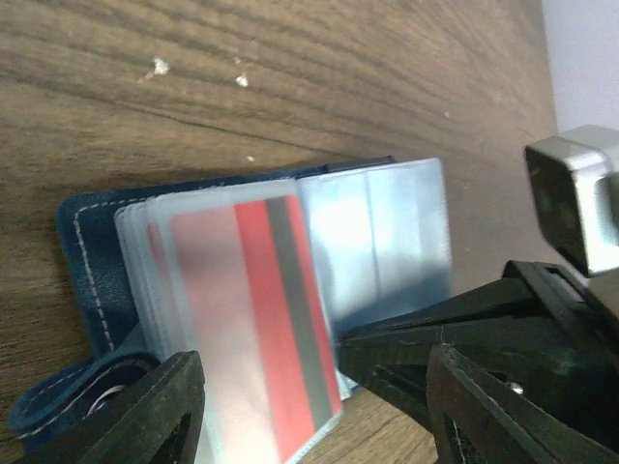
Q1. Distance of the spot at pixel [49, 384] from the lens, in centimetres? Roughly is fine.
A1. about 9 cm

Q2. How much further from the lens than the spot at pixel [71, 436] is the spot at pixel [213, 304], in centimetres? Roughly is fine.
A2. about 5 cm

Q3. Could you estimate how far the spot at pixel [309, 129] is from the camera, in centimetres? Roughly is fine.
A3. about 17 cm

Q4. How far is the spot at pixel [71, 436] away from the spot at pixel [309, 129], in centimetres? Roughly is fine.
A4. about 14 cm

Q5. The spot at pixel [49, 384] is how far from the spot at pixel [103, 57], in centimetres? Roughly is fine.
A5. about 9 cm

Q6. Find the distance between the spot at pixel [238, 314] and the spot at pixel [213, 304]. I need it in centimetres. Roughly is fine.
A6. about 1 cm

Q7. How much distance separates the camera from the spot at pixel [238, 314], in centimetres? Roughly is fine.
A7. about 11 cm

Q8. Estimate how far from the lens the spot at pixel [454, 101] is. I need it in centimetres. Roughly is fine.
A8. about 30 cm

